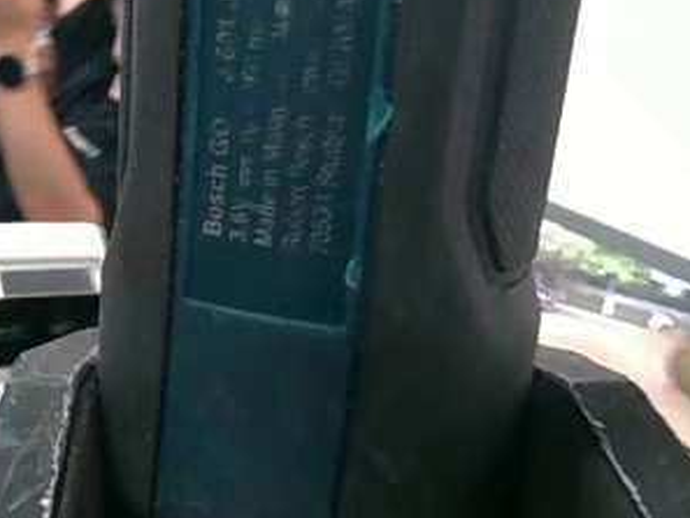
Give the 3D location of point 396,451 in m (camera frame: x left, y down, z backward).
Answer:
(-0.004, 0.015, -0.070)

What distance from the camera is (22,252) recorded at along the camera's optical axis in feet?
0.876

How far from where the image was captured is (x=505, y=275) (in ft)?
0.230

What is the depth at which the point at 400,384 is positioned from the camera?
0.068 m

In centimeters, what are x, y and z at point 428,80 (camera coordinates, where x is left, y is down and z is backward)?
(-0.5, -1.2, -6.2)

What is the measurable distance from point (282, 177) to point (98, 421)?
0.028 m

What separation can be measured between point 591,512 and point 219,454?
0.093 ft

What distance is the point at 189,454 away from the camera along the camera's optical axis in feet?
0.231

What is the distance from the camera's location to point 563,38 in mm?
68

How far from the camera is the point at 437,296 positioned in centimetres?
6.7

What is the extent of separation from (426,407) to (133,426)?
0.077 ft

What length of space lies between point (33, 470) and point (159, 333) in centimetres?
1.4

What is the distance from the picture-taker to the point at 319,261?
6.4 centimetres

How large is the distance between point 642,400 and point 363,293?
27mm

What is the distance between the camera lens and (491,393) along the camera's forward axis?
73 mm

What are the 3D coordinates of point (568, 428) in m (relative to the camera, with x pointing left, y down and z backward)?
(-0.018, 0.014, -0.076)

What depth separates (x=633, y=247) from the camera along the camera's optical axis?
98.7 cm
